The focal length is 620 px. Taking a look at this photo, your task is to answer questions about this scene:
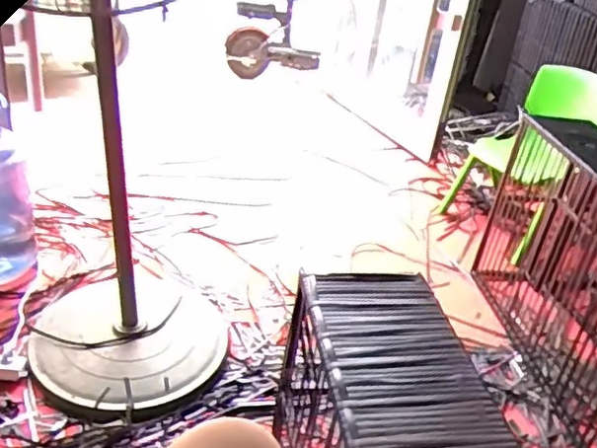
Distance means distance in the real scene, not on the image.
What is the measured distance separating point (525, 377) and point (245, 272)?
782mm

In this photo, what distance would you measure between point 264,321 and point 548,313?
28.93 inches

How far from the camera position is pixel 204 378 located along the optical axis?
4.524ft

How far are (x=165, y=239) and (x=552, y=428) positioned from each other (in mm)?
1210

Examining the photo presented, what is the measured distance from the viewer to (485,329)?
169.7 cm

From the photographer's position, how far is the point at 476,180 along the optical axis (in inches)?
93.98

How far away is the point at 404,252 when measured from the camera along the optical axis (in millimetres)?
2007

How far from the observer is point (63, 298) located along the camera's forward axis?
1.580m

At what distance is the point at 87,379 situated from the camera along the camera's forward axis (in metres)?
1.322

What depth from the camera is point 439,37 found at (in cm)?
246.3

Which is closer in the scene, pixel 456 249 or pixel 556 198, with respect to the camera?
pixel 556 198

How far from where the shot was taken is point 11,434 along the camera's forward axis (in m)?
1.208

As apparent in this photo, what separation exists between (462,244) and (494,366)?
60.0 centimetres

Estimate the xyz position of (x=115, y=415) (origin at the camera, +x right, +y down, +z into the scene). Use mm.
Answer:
(-374, 393, 1255)

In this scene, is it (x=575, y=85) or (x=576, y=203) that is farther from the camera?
(x=575, y=85)

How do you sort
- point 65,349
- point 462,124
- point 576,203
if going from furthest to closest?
point 462,124
point 576,203
point 65,349

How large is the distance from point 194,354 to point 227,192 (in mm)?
942

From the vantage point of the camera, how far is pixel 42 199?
2068 mm

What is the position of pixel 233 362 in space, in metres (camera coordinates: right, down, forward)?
(-0.153, 0.324, 1.445)

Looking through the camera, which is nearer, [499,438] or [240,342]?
[499,438]

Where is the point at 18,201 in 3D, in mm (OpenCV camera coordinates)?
(-823, -65, 1788)

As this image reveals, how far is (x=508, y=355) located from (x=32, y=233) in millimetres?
1386

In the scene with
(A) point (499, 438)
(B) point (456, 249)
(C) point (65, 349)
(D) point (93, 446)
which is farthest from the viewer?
(B) point (456, 249)
